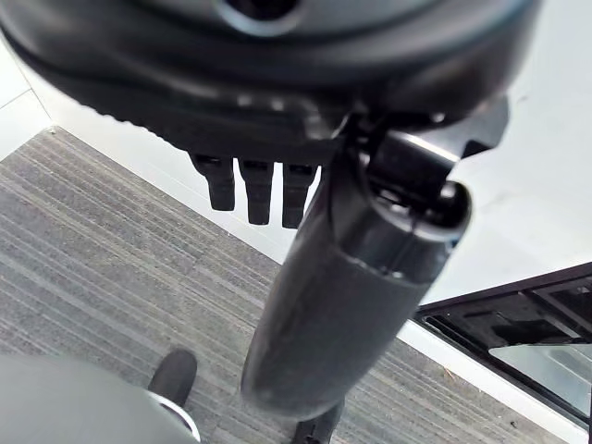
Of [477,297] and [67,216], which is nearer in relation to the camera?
[477,297]

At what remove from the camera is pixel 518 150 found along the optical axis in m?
0.223

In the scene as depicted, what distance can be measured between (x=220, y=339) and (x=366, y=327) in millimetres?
586

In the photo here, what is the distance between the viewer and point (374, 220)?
0.055 metres

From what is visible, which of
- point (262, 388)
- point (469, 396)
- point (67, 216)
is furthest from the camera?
point (469, 396)

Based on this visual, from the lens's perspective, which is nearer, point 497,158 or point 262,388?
point 262,388

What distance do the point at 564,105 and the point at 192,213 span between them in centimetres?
64.4

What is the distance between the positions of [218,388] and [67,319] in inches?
12.19

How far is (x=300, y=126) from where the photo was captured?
0.060 m

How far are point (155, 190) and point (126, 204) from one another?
68mm

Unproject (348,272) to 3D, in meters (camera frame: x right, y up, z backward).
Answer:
(0.009, -0.008, -0.062)

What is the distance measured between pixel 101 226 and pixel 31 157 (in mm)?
215

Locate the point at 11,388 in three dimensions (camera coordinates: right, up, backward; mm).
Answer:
(-170, -88, -158)

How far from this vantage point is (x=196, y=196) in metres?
0.602

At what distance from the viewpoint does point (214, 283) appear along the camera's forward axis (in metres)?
0.615

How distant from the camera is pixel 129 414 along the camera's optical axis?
0.180 m

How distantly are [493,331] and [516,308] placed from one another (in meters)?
0.107

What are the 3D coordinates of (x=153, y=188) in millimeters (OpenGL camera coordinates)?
(-356, 106, -649)

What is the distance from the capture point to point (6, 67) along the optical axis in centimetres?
49.7

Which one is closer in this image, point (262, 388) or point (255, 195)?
point (262, 388)

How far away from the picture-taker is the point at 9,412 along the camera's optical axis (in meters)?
0.144

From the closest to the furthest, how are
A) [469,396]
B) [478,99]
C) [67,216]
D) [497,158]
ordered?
[478,99], [497,158], [67,216], [469,396]

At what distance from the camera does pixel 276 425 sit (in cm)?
56.5
